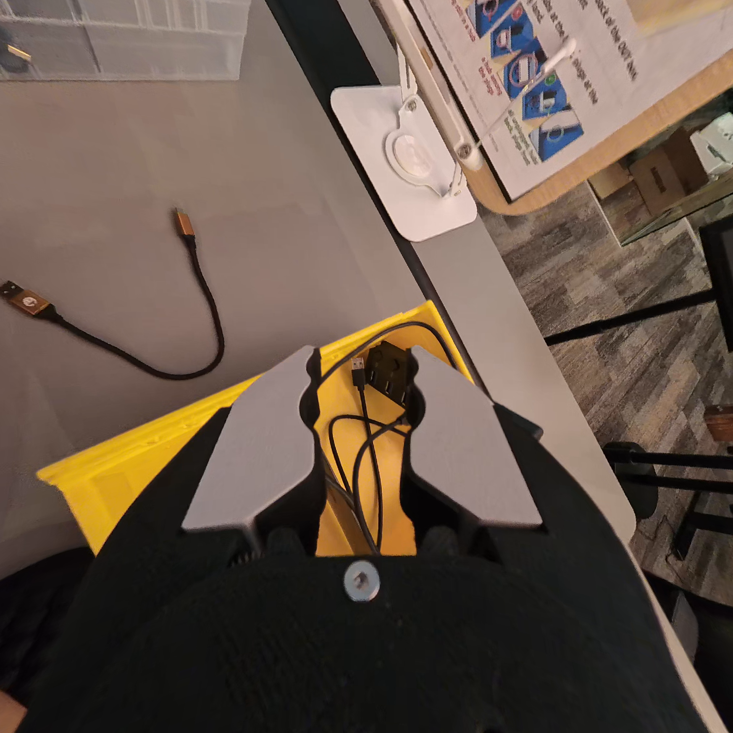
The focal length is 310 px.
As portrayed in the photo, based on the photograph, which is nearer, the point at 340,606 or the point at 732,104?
the point at 340,606

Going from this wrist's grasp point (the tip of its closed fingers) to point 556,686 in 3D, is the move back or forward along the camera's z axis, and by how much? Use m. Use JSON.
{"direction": "back", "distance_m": 0.105}

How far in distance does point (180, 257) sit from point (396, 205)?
27.3 cm

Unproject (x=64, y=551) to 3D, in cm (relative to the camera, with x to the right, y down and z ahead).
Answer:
(-21.8, 13.3, 22.2)

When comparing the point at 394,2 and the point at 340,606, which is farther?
the point at 394,2

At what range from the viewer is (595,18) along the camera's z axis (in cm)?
21.9

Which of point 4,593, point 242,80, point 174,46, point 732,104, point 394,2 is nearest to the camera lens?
point 4,593

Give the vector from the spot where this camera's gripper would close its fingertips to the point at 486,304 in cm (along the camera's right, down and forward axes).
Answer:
(17.8, -8.5, 30.8)

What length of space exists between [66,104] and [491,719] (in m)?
0.47

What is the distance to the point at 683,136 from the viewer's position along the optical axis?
7.037ft

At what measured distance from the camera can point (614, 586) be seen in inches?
2.09

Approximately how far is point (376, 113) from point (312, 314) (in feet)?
1.03

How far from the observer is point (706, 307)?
2583 mm

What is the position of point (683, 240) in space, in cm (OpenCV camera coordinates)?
(274.8, -109.2, 266.2)

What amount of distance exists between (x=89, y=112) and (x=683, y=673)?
3.669 ft

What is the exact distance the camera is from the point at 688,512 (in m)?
1.80

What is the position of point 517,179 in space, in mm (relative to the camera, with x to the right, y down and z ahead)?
(133, -165, 271)

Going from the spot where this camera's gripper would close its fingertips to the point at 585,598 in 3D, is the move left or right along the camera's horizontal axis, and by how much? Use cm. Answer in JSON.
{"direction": "right", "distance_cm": 3.8}

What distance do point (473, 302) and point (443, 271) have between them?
0.06m

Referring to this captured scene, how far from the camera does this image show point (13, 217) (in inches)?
9.70

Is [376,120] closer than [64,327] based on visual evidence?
No

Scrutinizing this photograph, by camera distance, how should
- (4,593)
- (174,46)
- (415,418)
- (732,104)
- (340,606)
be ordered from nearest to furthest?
(340,606)
(415,418)
(4,593)
(174,46)
(732,104)

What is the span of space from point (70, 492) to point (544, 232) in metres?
2.21

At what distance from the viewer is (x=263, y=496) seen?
68 millimetres

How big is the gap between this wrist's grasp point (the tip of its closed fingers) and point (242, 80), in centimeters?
41.2

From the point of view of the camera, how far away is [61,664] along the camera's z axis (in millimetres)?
45

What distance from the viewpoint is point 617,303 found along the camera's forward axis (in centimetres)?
199.0
